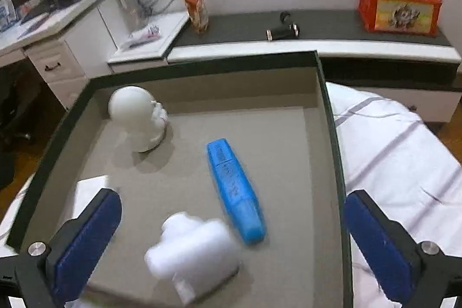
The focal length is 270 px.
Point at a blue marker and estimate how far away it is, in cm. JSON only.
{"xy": [236, 192], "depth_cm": 20.6}
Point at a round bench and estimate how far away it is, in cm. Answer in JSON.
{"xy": [409, 158], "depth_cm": 20.4}
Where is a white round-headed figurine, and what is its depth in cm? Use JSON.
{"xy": [138, 118], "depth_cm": 25.4}
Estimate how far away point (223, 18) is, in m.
1.19
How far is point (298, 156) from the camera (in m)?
0.24
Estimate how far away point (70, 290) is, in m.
0.06
